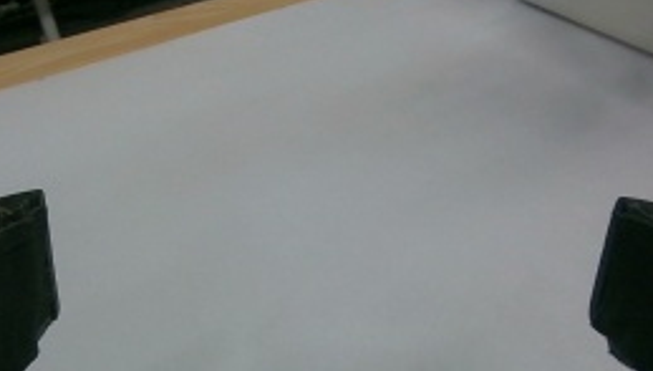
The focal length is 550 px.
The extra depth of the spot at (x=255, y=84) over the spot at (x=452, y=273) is 11 cm.
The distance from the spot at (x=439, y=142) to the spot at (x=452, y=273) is 10 cm.
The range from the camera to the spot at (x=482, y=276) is 25 cm.
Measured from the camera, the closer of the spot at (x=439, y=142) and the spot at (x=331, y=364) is the spot at (x=331, y=364).
